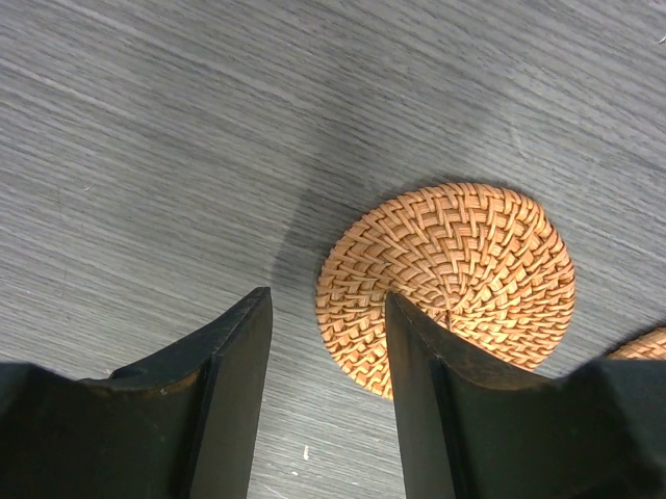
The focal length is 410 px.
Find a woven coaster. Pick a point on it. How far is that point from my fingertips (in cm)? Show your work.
Where the fingertips would meet: pixel (327, 297), depth ≈ 14.9 cm
Woven coaster: pixel (472, 252), depth ≈ 14.0 cm
Forward = object depth - fingertip depth = 14.0 - 14.9 = -0.9 cm
Right of the fingertips ≈ 5.0 cm
Down from the fingertips ≈ -1.7 cm
Straight-line distance = √(forward² + right² + down²) = √((-0.9)² + 5.0² + (-1.7)²) = 5.4 cm
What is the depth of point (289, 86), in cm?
12.4
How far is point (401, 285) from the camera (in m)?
0.148
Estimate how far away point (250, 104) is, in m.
0.127
